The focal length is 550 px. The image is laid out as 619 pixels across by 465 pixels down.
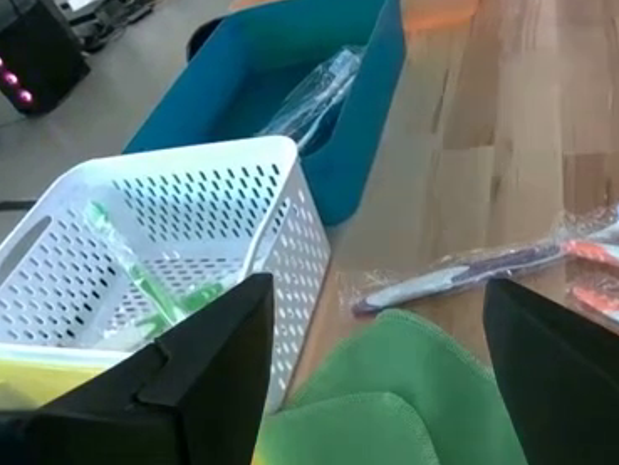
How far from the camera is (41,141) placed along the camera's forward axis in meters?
2.982

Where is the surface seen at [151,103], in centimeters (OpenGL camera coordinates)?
(-81.4, 67.1, -283.4)

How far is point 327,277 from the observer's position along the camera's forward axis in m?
0.349

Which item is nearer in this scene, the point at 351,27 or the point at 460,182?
the point at 460,182

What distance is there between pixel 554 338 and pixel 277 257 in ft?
0.711

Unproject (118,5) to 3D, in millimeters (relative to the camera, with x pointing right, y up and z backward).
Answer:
(-1390, 1651, -3958)

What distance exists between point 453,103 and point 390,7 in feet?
0.335

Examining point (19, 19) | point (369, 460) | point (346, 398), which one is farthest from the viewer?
point (19, 19)

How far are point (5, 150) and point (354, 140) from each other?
10.609 feet

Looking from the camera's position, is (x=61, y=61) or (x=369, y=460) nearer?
(x=369, y=460)

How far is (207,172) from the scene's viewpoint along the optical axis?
35.7cm

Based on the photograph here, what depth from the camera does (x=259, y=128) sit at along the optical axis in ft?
1.655

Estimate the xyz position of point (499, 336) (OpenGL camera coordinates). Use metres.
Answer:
(0.035, -0.019, -0.099)

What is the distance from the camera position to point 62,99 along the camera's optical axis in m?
3.326

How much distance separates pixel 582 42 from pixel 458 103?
0.364 ft

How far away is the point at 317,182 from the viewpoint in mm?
351

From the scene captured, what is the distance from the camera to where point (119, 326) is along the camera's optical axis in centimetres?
38.7

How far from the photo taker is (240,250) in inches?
15.43

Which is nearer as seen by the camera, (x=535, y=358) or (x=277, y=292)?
(x=535, y=358)

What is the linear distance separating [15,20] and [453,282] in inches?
136.99

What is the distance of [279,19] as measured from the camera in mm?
536

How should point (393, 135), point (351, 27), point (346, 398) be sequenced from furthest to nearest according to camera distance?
1. point (351, 27)
2. point (393, 135)
3. point (346, 398)

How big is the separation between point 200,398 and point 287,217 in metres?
0.235
